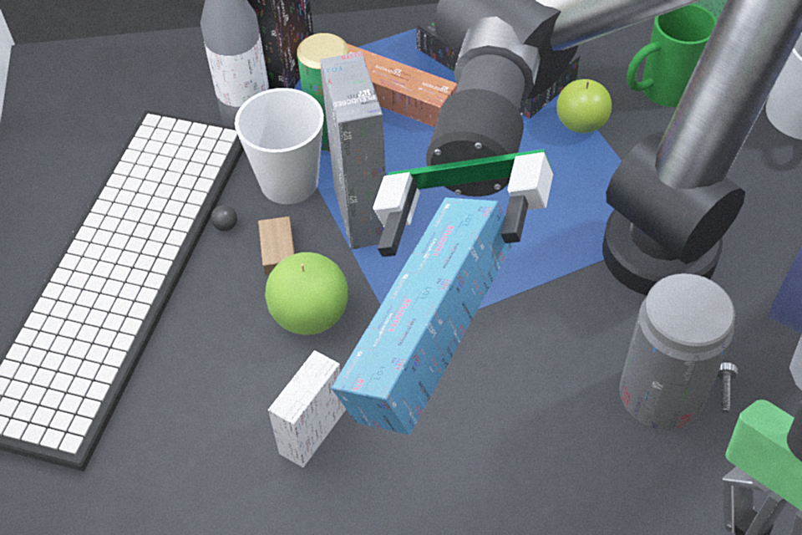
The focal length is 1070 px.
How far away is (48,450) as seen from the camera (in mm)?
980

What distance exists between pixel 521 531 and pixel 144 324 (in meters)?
0.42

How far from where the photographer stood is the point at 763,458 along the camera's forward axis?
2.299 feet

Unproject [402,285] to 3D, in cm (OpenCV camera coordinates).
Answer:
(0.1, 1.3, 74.6)

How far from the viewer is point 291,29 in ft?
3.99

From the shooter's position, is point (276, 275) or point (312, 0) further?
point (312, 0)

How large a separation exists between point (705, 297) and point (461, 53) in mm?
290

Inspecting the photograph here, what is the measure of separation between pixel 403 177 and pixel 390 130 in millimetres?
391

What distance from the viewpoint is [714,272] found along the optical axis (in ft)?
3.60

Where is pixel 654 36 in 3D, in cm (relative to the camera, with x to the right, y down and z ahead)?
(28.2, -25.7, 119.1)

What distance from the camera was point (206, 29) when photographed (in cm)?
112.6

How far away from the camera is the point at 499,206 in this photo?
30.30 inches

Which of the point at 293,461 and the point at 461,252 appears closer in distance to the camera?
the point at 461,252

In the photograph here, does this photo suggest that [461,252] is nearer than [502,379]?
Yes

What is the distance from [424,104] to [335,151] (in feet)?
0.60

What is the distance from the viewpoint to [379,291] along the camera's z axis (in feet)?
3.59

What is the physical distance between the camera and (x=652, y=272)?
1.06 m
